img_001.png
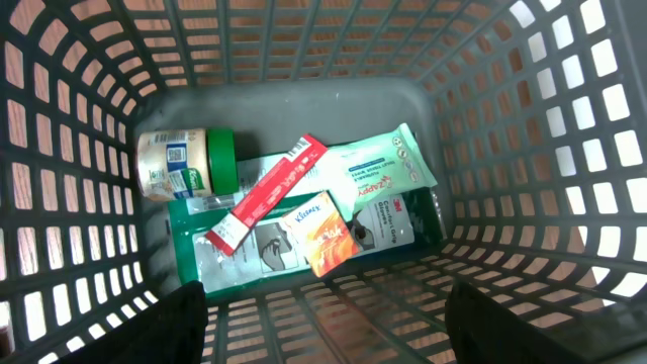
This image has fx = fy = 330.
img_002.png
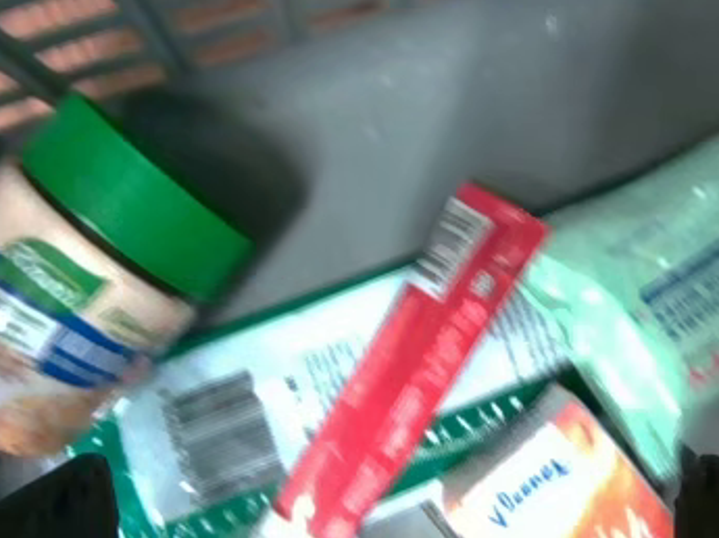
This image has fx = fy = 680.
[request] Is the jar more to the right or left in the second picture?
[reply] Left
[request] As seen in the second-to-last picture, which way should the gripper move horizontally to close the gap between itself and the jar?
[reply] Left
